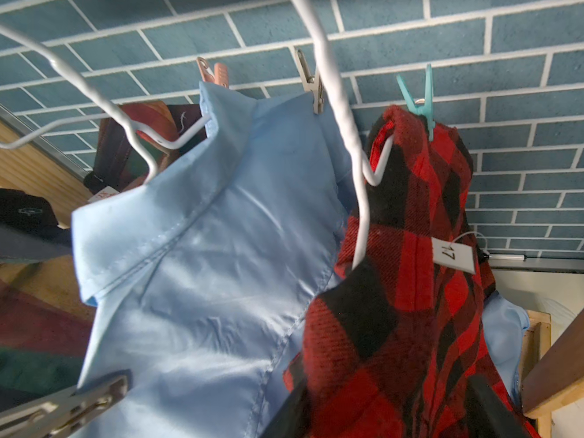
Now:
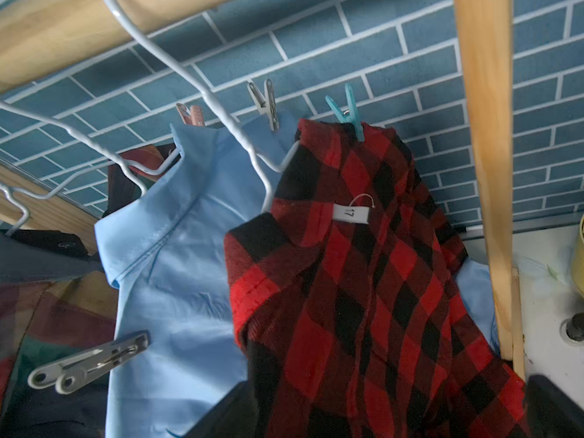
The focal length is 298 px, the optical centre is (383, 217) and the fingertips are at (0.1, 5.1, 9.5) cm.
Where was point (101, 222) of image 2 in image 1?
[84, 208]
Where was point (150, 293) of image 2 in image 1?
[140, 318]
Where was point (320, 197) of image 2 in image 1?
[412, 225]
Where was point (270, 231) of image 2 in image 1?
[383, 301]
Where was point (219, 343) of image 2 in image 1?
[223, 386]
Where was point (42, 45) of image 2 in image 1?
out of view
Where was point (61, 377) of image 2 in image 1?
out of view
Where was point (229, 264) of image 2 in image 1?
[320, 363]
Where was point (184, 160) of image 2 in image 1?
[216, 137]
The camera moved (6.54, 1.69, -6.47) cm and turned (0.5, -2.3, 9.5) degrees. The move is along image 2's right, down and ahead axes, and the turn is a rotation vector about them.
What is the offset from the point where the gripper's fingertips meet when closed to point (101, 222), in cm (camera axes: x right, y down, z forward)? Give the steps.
Match in image 1: (84, 208)
Lens distortion: small
Corrected for the turn = (84, 208) rotated by (-0.5, 2.3, -9.5) degrees = (110, 258)
Shift in y = 258 − 222 = 36 px
Pixels from centre = 258 − 217 = 41 px
Depth = (focal length × move down − pixels from centre × move ahead) ÷ shift = (298 × 1.69 − 41 × (-6.47)) ÷ 36 = (503.62 − (-265.27)) ÷ 36 = 768.89 ÷ 36 = 21.4 cm
Right of the camera ≈ -20.4 cm
Down from the camera ≈ 0.3 cm
Offset = (right, down, depth) − fingertips = (-20.4, 0.3, 21.4) − (0.1, 5.1, 9.5) = (-20.5, -4.8, 11.9) cm
Would closing now pinch that exact spot? no
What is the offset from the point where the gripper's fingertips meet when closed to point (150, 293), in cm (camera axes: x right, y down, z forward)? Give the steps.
Match in image 1: (140, 318)
Lens distortion: small
Corrected for the turn = (140, 318) rotated by (-0.5, 2.3, -9.5) degrees = (178, 355)
Shift in y = 355 − 293 = 62 px
Pixels from centre = 355 − 217 = 138 px
Depth = (focal length × move down − pixels from centre × move ahead) ÷ shift = (298 × 1.69 − 138 × (-6.47)) ÷ 62 = (503.62 − (-892.86)) ÷ 62 = 1396.48 ÷ 62 = 22.5 cm
Right of the camera ≈ -17.7 cm
Down from the camera ≈ 5.3 cm
Offset = (right, down, depth) − fingertips = (-17.7, 5.3, 22.5) − (0.1, 5.1, 9.5) = (-17.8, 0.2, 13.0) cm
Would closing now pinch that exact spot? no
